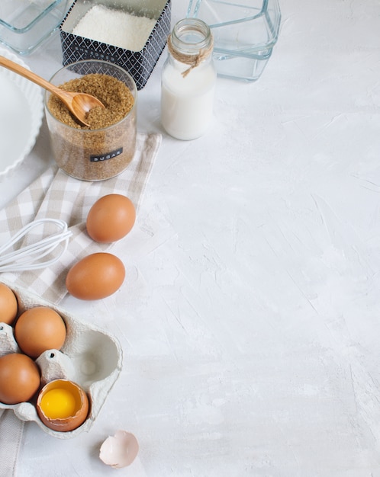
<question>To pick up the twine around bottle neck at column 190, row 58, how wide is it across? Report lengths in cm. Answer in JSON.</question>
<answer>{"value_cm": 4.6}</answer>
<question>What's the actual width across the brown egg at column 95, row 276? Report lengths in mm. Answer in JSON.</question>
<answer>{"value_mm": 45}</answer>
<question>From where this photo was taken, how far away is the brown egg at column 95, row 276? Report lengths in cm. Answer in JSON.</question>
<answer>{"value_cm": 89.7}</answer>
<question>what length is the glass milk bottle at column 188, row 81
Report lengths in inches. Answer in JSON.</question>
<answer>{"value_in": 5.2}</answer>
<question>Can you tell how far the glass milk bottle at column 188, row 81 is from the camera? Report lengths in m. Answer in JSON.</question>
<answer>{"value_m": 0.986}</answer>
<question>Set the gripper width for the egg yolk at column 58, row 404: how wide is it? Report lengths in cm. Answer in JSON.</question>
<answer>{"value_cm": 3.2}</answer>
